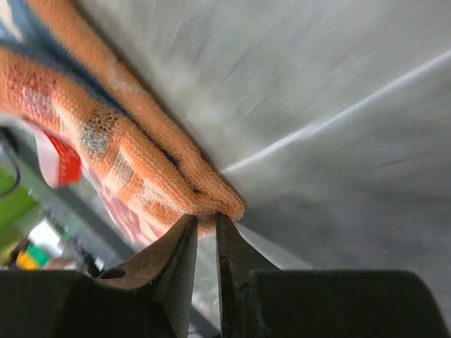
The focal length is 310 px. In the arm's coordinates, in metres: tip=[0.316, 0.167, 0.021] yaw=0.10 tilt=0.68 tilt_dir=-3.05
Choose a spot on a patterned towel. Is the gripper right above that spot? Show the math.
Patterned towel: pixel (42, 68)
Where the gripper would land: (205, 217)
Gap right in the image ≈ -0.076 m
Gap up in the image ≈ 0.058 m
Image right, in the arm's axes = (cos(yaw), sin(yaw)) = (cos(0.10), sin(0.10)) = (0.995, 0.100)
Image up, in the arm's axes = (-sin(yaw), cos(yaw)) = (-0.100, 0.995)
Move = gap right * image right + gap up * image up = -0.076 * (0.995, 0.100) + 0.058 * (-0.100, 0.995) = (-0.081, 0.050) m
Target = tip + move = (0.316, 0.167) + (-0.081, 0.050) = (0.235, 0.217) m
Distance to move = sqrt((-0.081)^2 + 0.050^2) = 0.095 m
Lined up (within 0.02 m)? 0.095 >= 0.02, so no
